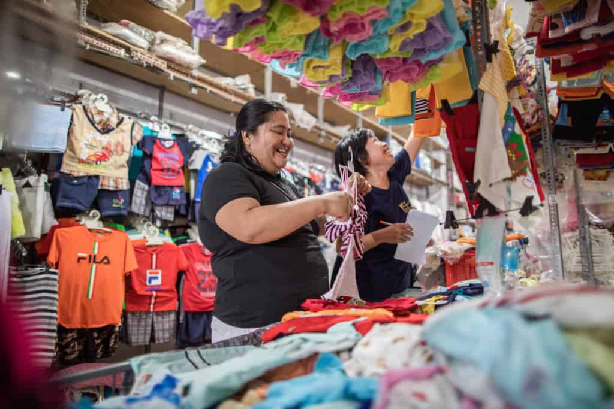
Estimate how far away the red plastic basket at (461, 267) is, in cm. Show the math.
Opposite edges: (444, 272), (476, 263)
Real span ≈ 18.9 cm
Apparent span = √((476 - 444)² + (272 - 263)²) = 33 px
Focal length ≈ 410 px
Distance = focal length · real span / apparent span = 410 · 18.9 / 33 = 234.8 cm
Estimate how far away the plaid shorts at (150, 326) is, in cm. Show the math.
Opposite edges: (125, 329), (176, 327)
Real span ≈ 38.1 cm
Apparent span = √((176 - 125)² + (329 - 327)²) = 51 px
Distance = focal length · real span / apparent span = 410 · 38.1 / 51 = 306.3 cm
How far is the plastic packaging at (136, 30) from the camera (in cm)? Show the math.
Opposite edges: (122, 19), (154, 40)
Real span ≈ 27.8 cm
Apparent span = √((154 - 122)² + (40 - 19)²) = 38 px
Distance = focal length · real span / apparent span = 410 · 27.8 / 38 = 299.9 cm
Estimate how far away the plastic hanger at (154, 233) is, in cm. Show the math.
Opposite edges: (148, 222), (156, 245)
Real span ≈ 19.1 cm
Apparent span = √((156 - 148)² + (245 - 222)²) = 24 px
Distance = focal length · real span / apparent span = 410 · 19.1 / 24 = 326.3 cm
